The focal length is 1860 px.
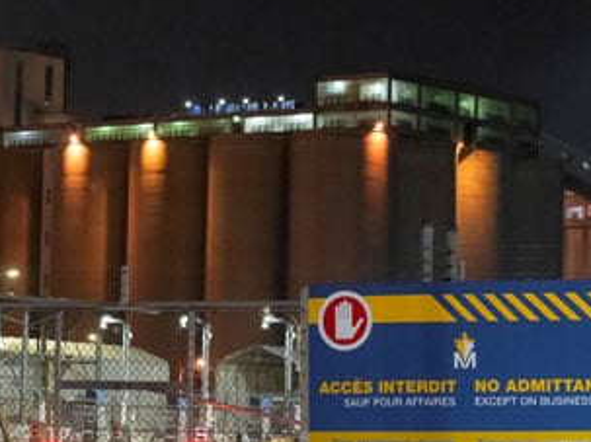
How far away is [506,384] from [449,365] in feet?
1.58

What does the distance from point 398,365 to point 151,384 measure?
10.5 m

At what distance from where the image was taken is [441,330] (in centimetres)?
1489

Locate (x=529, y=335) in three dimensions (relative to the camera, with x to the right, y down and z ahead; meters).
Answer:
(1.84, 0.90, 14.71)

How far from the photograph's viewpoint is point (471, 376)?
1481 cm

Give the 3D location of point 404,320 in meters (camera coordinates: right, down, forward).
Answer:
(0.88, 0.80, 15.00)

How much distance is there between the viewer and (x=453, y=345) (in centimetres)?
1485

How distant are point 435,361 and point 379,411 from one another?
63 centimetres

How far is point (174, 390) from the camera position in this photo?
24.0 meters

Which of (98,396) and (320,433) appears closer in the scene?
(320,433)

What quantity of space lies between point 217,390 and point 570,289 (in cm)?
5119

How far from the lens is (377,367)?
1509 cm

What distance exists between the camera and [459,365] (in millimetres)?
14848

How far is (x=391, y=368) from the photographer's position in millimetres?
15038

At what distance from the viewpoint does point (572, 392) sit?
14.7 metres

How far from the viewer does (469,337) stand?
14.8 m

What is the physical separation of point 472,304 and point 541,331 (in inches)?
22.6

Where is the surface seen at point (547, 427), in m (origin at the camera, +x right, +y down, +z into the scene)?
(1.97, 1.62, 14.65)

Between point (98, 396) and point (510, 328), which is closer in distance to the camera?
point (510, 328)

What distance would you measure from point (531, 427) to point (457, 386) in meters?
0.66
